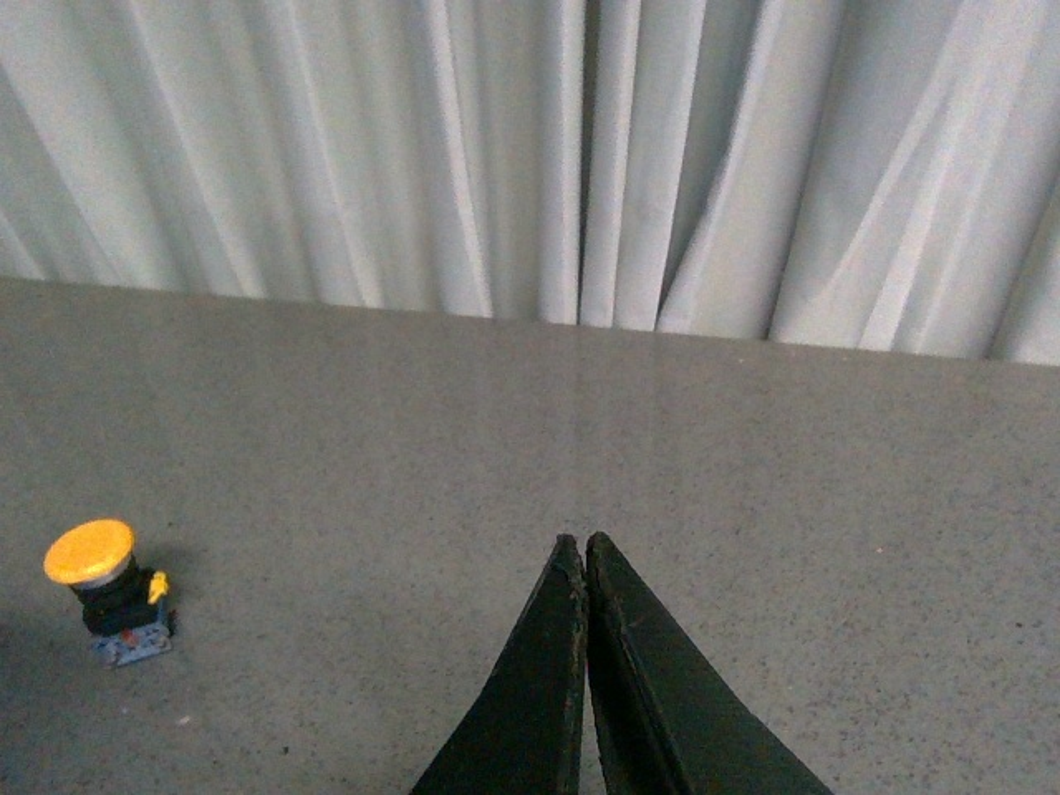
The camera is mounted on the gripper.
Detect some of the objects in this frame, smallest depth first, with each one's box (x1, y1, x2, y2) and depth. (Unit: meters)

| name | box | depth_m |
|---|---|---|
| yellow and black toy | [43, 518, 172, 667] | 0.316 |
| white curtain | [0, 0, 1060, 363] | 0.470 |

